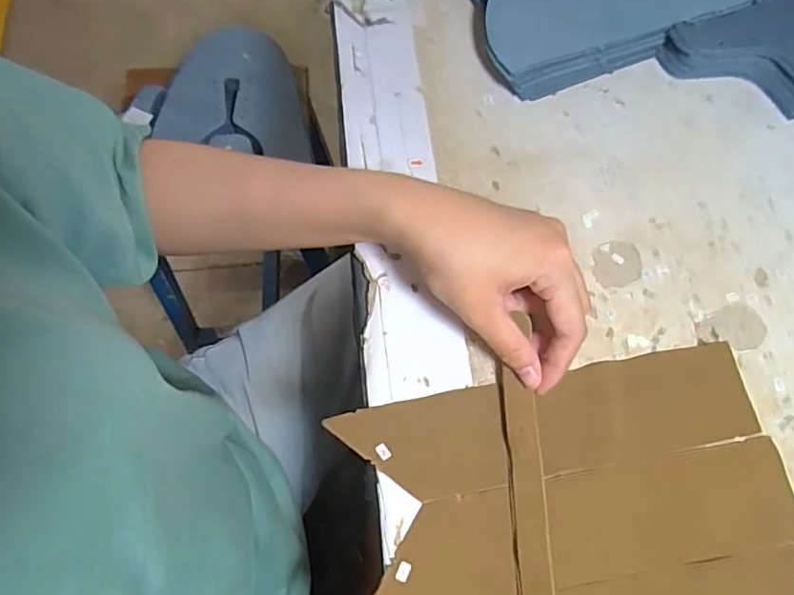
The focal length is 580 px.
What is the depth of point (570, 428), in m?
0.32
